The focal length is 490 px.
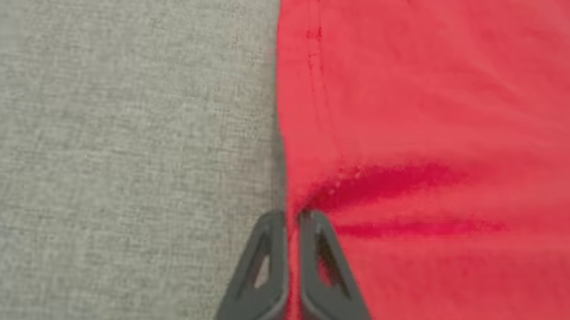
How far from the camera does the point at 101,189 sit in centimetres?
13.2

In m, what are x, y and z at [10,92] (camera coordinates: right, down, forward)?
(-0.085, -0.021, 0.150)

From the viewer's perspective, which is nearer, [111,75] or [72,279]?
[72,279]

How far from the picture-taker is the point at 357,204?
0.133 m

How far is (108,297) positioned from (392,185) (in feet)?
0.271

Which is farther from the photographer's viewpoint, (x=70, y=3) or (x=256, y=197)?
(x=70, y=3)

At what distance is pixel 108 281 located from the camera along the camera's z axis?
11.6 centimetres

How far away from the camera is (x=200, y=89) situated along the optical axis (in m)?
0.165

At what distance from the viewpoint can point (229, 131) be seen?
0.155m

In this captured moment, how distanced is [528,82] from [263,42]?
0.104m

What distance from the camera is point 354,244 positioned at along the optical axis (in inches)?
4.99

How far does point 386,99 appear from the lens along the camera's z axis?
6.60 inches

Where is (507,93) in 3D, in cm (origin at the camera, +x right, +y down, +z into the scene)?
(8.2, -2.5, 18.0)

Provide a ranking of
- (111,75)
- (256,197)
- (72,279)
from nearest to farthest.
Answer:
(72,279)
(256,197)
(111,75)

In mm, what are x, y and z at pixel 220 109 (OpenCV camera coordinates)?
(-21, -17, 161)

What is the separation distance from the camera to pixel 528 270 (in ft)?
0.422

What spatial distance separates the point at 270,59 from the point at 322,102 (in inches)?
1.32

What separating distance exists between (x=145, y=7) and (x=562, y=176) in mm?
162

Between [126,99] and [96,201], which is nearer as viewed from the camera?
[96,201]

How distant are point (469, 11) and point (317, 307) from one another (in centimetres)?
17.6

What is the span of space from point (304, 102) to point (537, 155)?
0.078m

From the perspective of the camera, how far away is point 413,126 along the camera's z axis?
16.0 cm

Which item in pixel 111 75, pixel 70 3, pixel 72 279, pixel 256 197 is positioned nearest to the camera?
pixel 72 279
